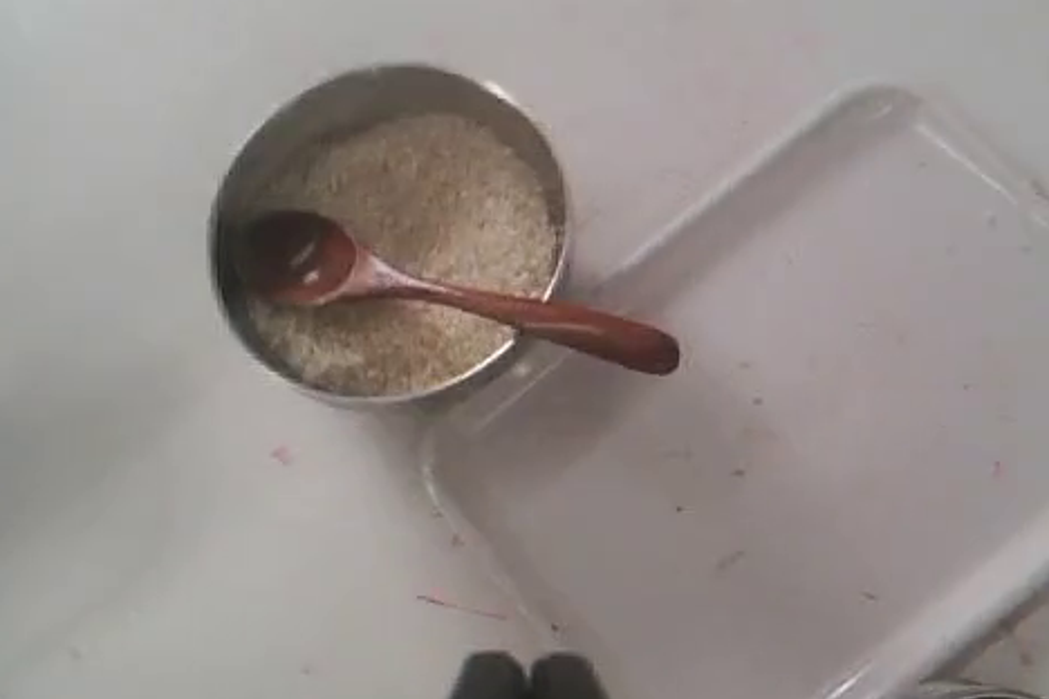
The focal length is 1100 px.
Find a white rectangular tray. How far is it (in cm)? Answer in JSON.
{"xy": [926, 397], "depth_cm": 43.0}
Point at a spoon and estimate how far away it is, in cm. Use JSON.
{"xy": [299, 258], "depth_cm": 42.9}
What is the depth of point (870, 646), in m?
0.408
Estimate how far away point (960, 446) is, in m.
0.424
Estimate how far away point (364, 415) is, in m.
0.455
